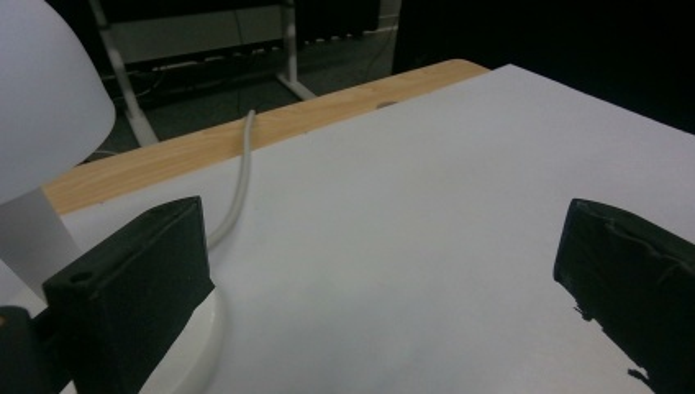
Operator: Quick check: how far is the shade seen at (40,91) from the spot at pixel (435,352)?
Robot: about 220 mm
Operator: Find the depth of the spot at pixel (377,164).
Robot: about 354 mm
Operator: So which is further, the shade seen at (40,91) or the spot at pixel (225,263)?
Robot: the spot at pixel (225,263)
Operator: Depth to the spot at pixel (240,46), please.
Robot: about 1898 mm
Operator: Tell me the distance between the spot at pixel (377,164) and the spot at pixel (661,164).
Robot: about 313 mm
